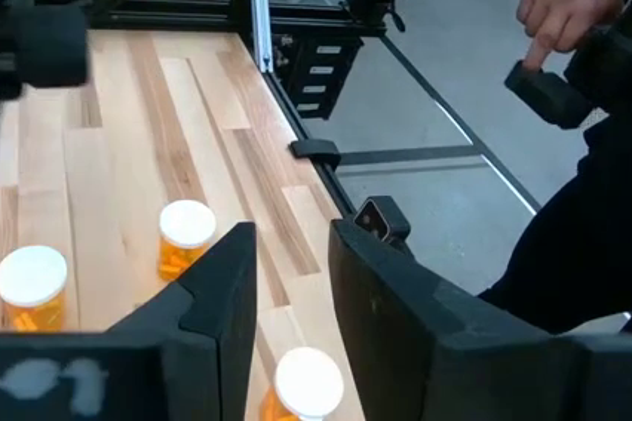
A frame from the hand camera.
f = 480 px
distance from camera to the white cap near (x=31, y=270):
32.8cm
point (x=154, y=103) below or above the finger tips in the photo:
above
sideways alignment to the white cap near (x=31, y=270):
left 16.3cm
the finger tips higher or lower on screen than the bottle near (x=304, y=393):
higher
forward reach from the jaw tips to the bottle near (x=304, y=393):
14.2cm
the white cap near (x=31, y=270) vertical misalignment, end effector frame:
down 12.9cm
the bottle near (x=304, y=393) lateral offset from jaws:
right 2.2cm
